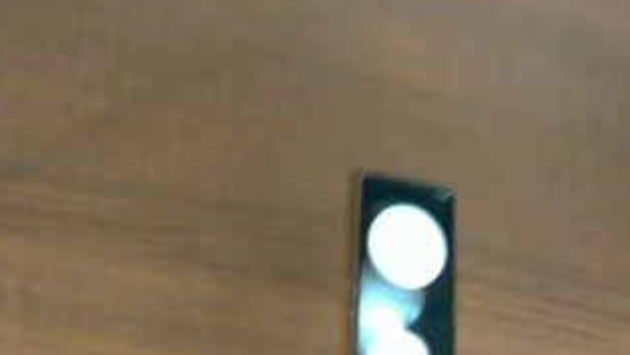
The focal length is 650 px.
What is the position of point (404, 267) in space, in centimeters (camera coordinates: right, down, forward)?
(5.8, 6.0, 43.3)

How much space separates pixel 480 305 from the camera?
44.8cm

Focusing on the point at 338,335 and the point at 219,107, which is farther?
the point at 219,107

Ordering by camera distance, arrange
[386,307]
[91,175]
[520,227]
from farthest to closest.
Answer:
[520,227] > [386,307] > [91,175]

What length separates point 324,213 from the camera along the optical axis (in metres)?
0.43

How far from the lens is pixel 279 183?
0.43 meters

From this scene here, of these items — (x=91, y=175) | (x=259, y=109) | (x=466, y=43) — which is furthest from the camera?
(x=466, y=43)

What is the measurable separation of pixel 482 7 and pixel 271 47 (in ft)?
0.63

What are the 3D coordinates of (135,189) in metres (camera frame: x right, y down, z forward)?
(-0.111, 0.008, 0.395)

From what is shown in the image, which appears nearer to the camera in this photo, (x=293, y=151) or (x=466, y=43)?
(x=293, y=151)

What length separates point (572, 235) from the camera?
0.50 m

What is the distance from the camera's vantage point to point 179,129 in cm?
42.1

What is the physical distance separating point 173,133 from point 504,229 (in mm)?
244

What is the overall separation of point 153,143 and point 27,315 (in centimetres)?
13.1

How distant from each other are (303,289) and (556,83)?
28.8cm

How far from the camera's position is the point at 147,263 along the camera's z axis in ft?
1.25

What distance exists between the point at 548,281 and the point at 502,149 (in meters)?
0.10

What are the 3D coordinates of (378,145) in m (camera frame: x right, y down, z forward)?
(0.044, -0.022, 0.470)

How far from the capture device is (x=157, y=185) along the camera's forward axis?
402 mm

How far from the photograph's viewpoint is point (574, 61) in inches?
22.41

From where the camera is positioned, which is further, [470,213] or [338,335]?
[470,213]

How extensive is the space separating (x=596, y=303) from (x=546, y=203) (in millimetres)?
81

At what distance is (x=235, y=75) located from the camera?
1.480ft
